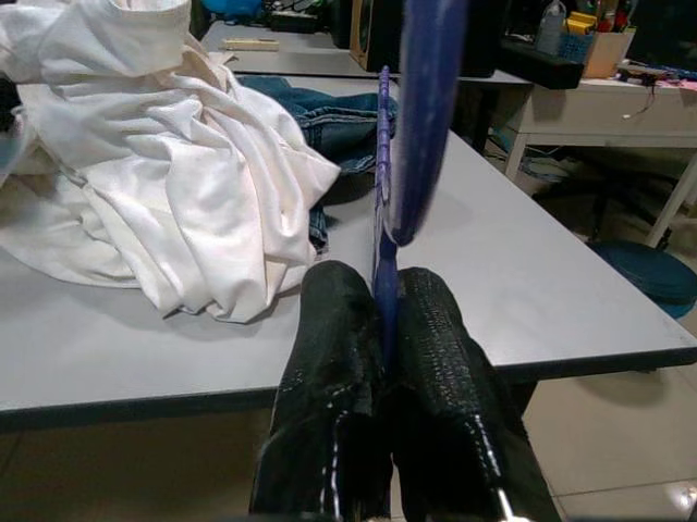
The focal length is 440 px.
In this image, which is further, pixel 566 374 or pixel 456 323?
pixel 566 374

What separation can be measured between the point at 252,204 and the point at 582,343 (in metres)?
0.211

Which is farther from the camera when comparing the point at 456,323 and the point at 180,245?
the point at 180,245

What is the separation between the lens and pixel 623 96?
98.3 cm

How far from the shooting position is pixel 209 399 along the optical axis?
20.1cm

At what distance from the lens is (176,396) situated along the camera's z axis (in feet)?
0.653

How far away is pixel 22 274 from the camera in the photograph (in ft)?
0.829

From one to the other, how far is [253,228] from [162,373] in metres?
0.088

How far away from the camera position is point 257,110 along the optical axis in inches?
11.78

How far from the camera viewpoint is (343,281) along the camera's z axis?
80mm

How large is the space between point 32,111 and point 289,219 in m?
0.169

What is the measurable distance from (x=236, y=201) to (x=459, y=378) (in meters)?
0.213

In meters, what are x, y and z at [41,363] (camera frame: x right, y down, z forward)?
(-0.146, 0.052, 0.206)

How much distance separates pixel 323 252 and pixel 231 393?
0.439 feet

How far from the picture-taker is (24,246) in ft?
0.856

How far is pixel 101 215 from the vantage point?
250 mm

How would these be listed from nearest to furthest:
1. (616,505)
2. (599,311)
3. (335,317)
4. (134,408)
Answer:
1. (335,317)
2. (134,408)
3. (599,311)
4. (616,505)

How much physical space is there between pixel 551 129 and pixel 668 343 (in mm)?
858

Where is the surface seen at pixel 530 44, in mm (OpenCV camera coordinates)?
(428, -500, 1037)

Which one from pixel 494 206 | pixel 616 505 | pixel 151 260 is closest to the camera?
pixel 151 260

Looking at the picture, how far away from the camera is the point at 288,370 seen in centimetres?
6.7

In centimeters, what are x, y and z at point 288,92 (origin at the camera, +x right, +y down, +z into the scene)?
(-6.8, -17.7, 47.9)

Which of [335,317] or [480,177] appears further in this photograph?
[480,177]
